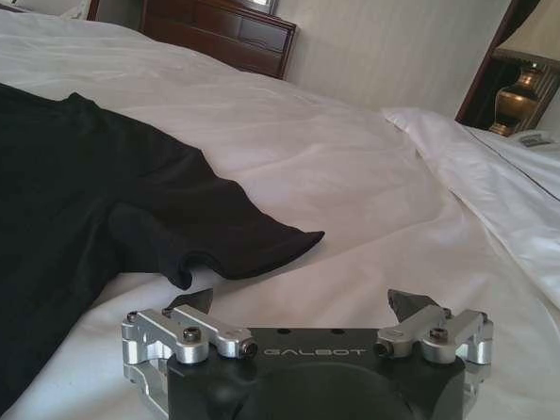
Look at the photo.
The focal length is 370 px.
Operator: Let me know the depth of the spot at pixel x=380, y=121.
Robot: approximately 1173mm
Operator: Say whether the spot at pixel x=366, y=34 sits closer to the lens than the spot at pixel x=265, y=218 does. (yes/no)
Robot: no
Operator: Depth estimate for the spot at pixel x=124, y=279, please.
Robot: approximately 242mm
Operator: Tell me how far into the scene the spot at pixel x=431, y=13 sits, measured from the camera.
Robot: approximately 3002mm
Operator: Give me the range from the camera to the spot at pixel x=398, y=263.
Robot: approximately 302mm
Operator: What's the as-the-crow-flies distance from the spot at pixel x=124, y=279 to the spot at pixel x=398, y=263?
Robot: approximately 208mm
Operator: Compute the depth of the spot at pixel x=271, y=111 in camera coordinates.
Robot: approximately 785mm
